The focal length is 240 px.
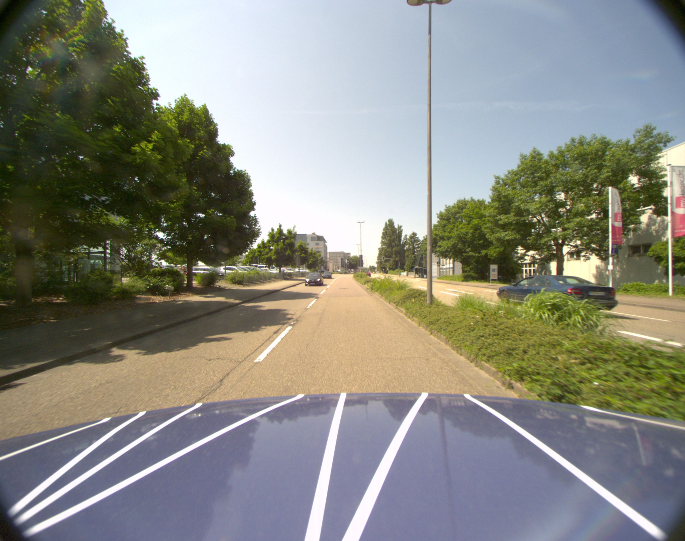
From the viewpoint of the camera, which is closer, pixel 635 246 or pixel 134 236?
pixel 134 236

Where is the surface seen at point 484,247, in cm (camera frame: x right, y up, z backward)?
(1896, 341, -3254)

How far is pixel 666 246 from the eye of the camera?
15.4 meters

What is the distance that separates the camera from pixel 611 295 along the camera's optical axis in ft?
22.6

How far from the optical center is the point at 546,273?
1434 inches

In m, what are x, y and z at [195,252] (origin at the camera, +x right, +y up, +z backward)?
(-8.77, 1.24, -14.26)

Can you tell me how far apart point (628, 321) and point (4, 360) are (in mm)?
15522

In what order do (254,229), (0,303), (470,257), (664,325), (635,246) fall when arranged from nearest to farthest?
(664,325)
(0,303)
(254,229)
(635,246)
(470,257)

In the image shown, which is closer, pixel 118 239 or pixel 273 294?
pixel 118 239

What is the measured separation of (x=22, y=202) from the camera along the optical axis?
637 cm

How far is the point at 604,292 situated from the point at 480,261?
35.5 meters

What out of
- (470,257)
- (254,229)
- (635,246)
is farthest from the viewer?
(470,257)

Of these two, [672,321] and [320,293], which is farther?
[320,293]

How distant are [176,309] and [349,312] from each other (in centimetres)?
707

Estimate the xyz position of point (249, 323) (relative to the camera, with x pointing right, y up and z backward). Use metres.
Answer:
(-3.14, -1.68, -8.01)

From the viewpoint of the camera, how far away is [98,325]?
703cm

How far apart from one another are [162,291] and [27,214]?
251 inches

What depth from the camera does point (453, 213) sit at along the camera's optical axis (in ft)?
156

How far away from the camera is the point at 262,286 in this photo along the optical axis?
73.4 ft

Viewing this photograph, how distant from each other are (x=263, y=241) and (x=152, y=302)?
23988 mm

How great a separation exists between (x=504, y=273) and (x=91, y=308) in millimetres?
42728

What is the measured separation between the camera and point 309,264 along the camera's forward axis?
59.1 m

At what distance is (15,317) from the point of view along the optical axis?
7010 millimetres
